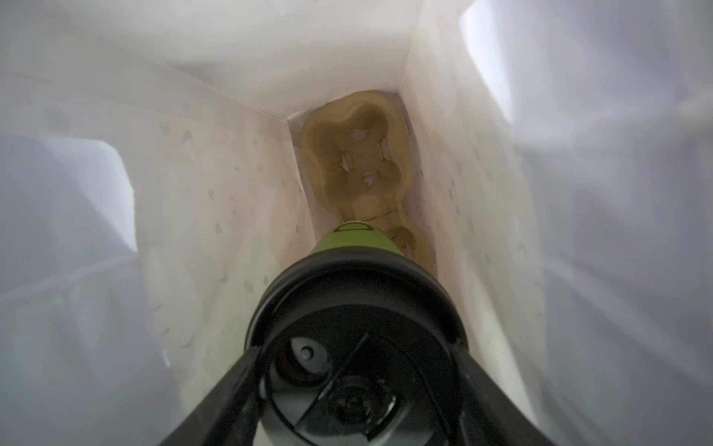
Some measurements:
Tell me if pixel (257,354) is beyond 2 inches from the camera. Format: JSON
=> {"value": true}
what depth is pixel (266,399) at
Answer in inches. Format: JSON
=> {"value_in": 2.9}
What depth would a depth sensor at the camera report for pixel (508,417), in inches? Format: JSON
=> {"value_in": 2.2}
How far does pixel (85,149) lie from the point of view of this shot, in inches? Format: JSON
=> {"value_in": 3.3}
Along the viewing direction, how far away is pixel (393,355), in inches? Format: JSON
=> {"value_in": 2.7}
